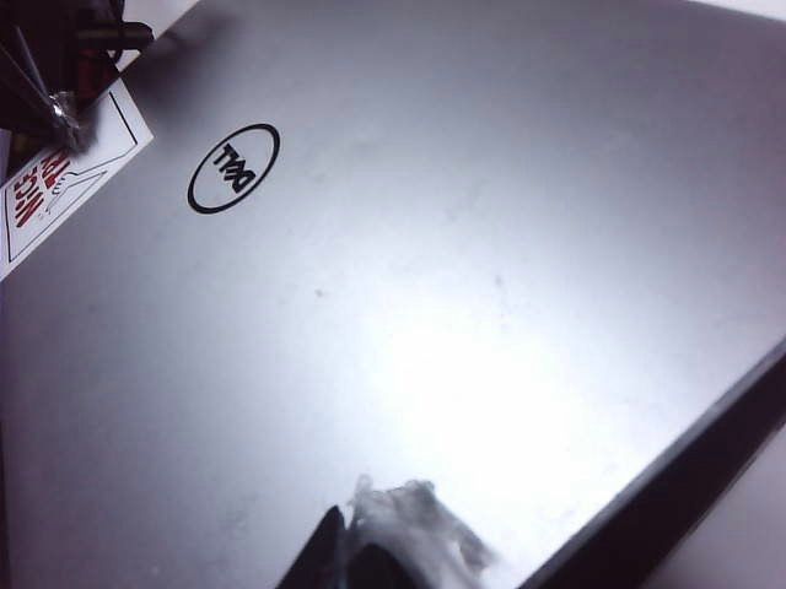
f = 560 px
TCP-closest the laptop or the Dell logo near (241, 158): the laptop
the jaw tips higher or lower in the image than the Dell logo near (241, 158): lower
